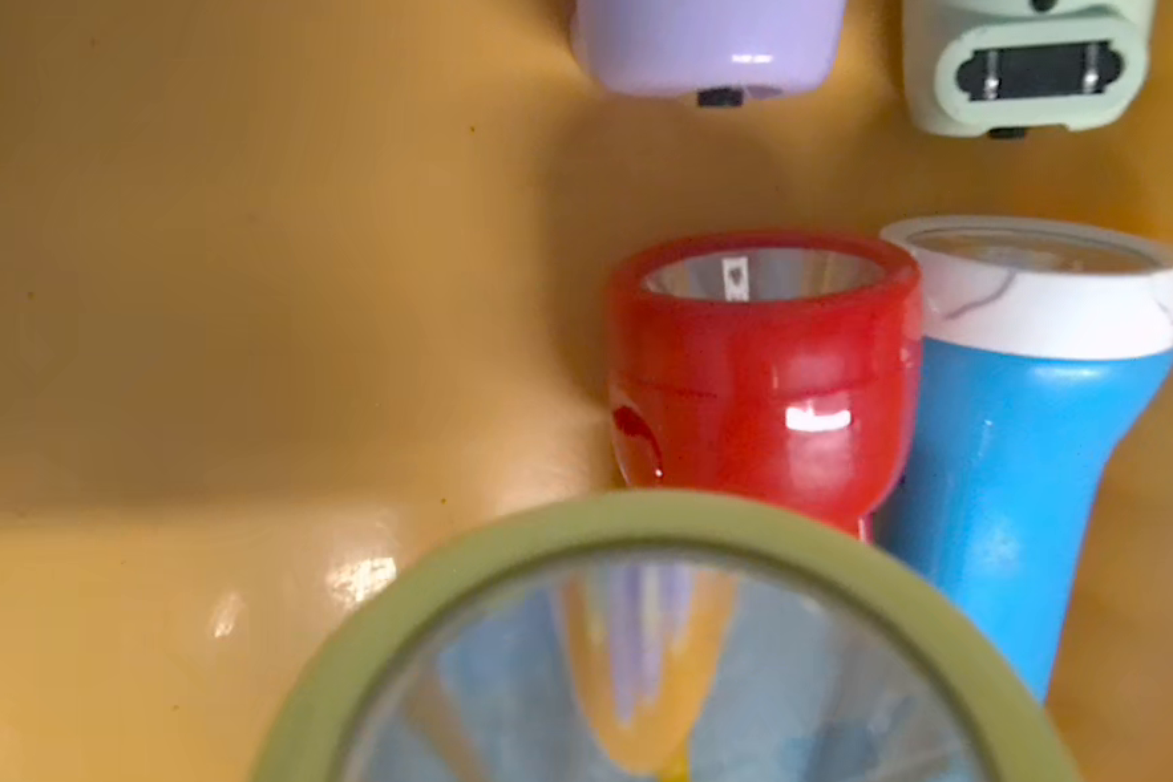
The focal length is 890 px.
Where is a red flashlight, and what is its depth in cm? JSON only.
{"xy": [767, 329], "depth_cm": 11.4}
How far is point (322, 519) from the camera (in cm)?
14.5
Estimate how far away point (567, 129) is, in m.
0.139
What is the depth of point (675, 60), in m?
0.108
